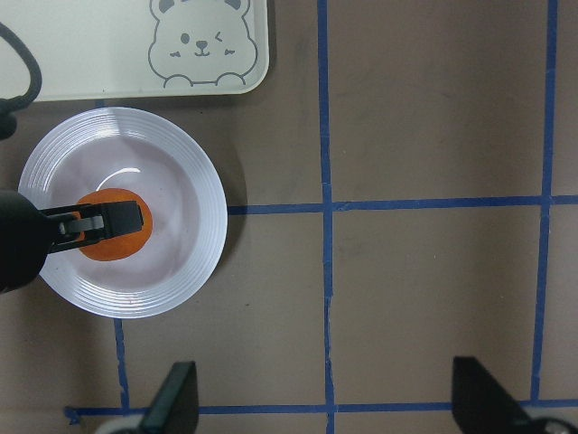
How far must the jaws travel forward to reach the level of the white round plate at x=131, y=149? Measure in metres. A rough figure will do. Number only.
0.29
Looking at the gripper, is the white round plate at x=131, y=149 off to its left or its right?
left
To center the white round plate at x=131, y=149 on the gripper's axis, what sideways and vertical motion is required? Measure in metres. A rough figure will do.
left: 0.18 and up: 0.10
